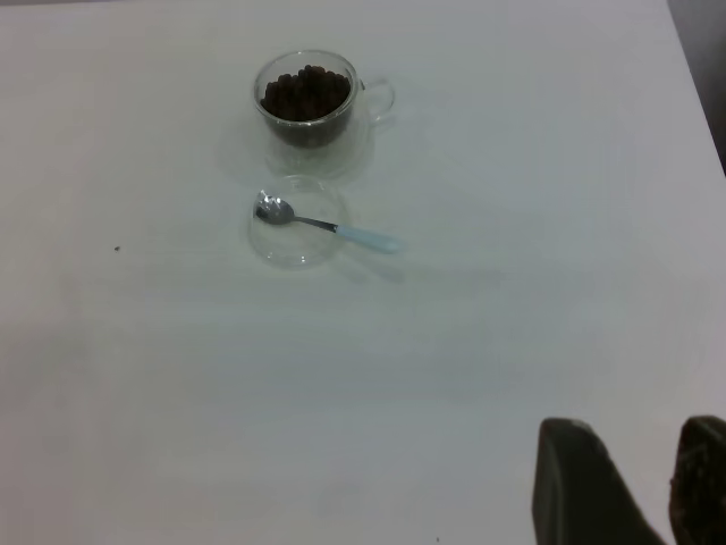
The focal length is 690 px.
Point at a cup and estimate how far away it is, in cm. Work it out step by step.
Position in the image: (321, 147)
Opposite edges: (316, 174), (327, 53)
Span in pixels = √((327 − 316)² + (174 − 53)²) = 121 px
Real span ≈ 10.2 cm
Distance = focal length × real span ÷ span in pixels = 690 × 10.2 ÷ 121 = 58.2 cm
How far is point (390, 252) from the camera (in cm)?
55.8
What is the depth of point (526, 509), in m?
0.45
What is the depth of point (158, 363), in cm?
52.0
